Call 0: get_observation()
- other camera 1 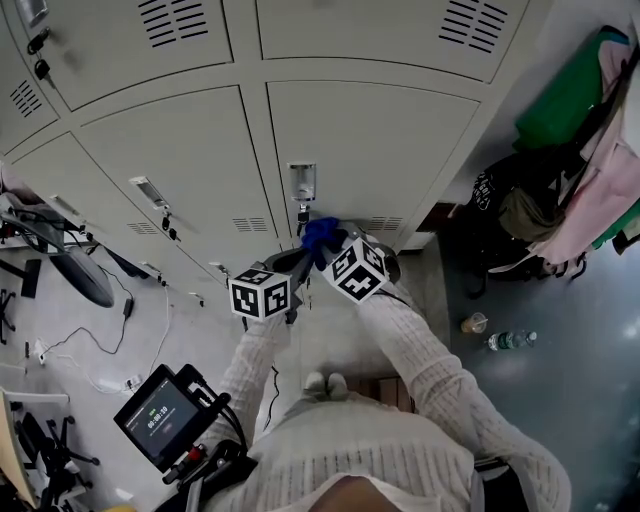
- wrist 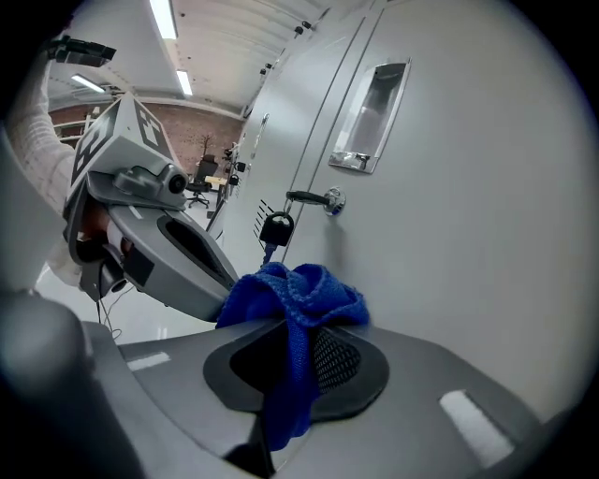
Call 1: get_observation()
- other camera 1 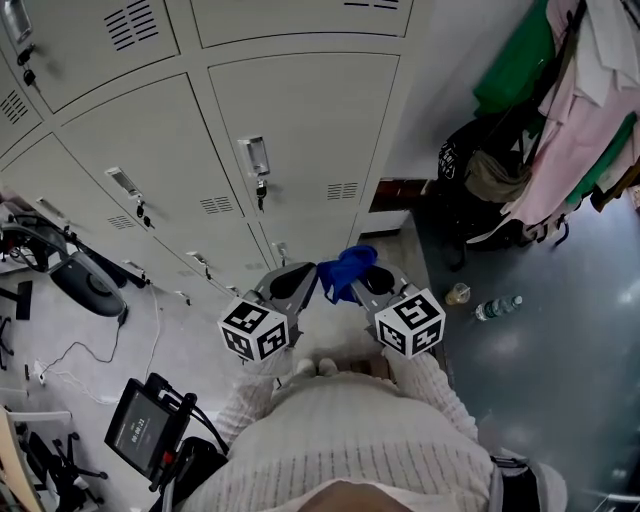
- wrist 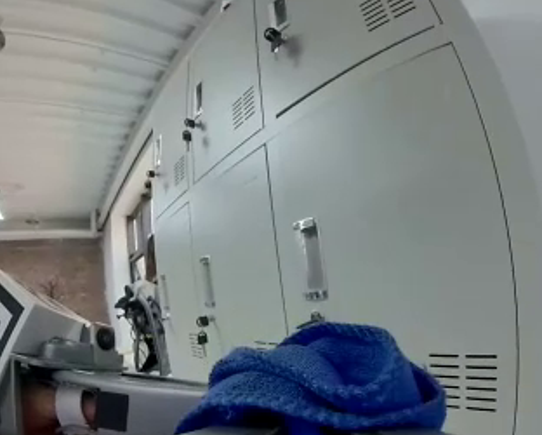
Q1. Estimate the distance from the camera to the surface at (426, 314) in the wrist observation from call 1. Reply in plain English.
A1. The camera is 8.5 in from the surface at (426, 314) in the wrist observation from call 1.

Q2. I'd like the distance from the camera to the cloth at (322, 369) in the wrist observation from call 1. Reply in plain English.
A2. The cloth at (322, 369) in the wrist observation from call 1 sits about 3.2 in away.

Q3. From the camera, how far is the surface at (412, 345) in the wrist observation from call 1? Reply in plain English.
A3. Looks like 8.7 in.

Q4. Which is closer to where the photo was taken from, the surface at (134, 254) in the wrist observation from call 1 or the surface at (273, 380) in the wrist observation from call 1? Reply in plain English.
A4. The surface at (273, 380) in the wrist observation from call 1 is closer.

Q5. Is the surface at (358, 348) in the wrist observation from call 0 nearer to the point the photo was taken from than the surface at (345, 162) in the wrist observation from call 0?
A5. Yes.

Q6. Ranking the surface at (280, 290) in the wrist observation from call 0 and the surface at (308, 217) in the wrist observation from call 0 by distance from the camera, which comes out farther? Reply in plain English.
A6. The surface at (308, 217) in the wrist observation from call 0 is further away.

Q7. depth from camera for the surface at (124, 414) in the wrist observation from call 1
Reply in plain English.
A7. Its depth is about 4.0 in.

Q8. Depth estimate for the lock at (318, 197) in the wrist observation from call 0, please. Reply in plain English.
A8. It's roughly 3.4 in from the lens.

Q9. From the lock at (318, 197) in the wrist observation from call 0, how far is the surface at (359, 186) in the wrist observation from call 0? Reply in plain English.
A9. Best guess: 1.1 in.

